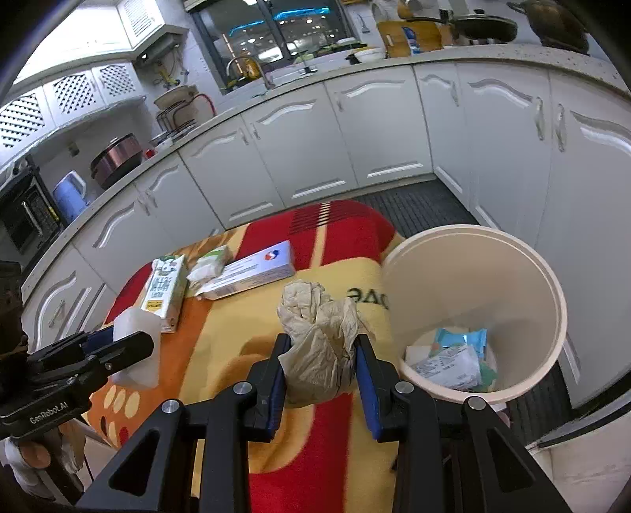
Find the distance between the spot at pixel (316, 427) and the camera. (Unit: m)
About 0.148 m.
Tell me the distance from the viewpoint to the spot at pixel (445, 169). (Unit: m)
About 1.037 m.
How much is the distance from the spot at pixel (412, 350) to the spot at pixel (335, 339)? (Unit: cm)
About 41.2 cm.
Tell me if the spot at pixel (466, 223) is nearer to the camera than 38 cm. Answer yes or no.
No.
